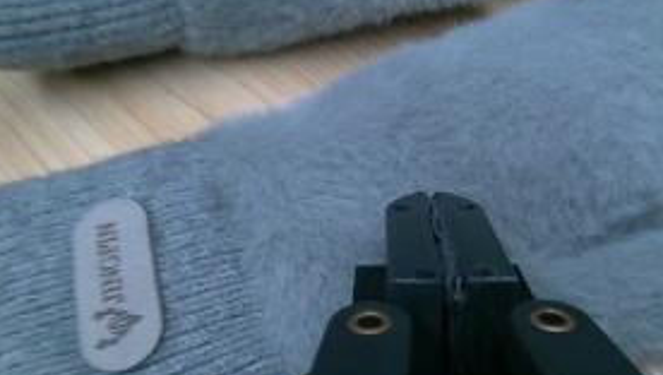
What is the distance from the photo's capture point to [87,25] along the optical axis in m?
0.16

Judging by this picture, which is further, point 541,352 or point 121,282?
point 121,282

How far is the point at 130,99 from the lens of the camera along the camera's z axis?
7.10 inches

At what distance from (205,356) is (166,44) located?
0.359ft

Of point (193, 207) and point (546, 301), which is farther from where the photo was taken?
point (193, 207)

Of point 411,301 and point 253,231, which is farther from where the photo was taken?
point 253,231

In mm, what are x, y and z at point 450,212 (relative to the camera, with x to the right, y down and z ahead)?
(22, 5, 95)

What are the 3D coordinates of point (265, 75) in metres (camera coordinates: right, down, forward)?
(-0.022, -0.037, 0.180)

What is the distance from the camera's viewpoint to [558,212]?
0.12 metres

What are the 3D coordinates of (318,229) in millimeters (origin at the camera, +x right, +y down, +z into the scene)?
(-3, 10, 120)

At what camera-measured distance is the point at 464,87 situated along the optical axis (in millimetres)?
142

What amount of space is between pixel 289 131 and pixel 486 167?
0.182ft

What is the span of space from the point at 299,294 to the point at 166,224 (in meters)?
0.04

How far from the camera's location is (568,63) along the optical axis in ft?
0.47

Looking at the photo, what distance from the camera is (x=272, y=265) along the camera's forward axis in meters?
0.12

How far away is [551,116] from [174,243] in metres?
0.10

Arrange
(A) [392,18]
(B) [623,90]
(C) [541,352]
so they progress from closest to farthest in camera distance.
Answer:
1. (C) [541,352]
2. (B) [623,90]
3. (A) [392,18]

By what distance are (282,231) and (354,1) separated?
0.08 metres

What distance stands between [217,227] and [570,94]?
0.320 feet

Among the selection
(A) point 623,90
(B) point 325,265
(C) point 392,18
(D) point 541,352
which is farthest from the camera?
(C) point 392,18

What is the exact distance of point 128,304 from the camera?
123 mm

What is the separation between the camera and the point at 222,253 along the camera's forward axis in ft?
0.40

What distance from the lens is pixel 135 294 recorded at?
0.12m
